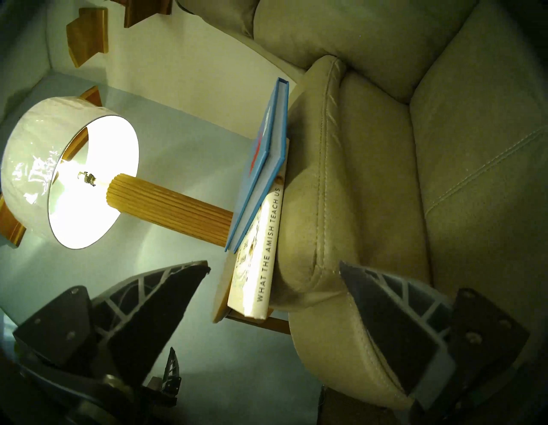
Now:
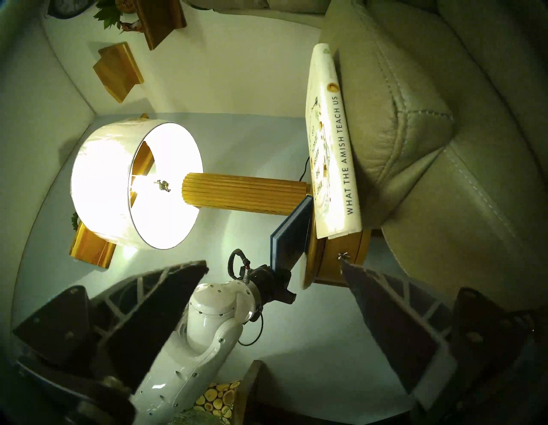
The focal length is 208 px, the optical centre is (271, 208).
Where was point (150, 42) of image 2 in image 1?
[127, 20]
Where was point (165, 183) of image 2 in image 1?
[92, 177]
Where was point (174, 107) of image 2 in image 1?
[129, 87]
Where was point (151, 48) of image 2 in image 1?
[126, 25]
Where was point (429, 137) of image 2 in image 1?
[336, 286]
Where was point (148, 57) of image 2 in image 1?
[121, 30]
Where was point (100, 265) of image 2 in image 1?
[11, 241]
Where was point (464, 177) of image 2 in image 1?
[355, 323]
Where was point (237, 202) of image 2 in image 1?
[165, 220]
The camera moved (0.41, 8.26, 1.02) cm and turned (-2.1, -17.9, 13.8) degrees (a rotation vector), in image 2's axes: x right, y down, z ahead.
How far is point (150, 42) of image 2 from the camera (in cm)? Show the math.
In image 1: (127, 20)
Lens distortion: too large to triangulate
Depth by eye ~ 78.0 cm
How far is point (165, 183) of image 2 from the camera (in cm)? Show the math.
In image 1: (92, 177)
Lens distortion: too large to triangulate
Depth by eye ~ 73.9 cm
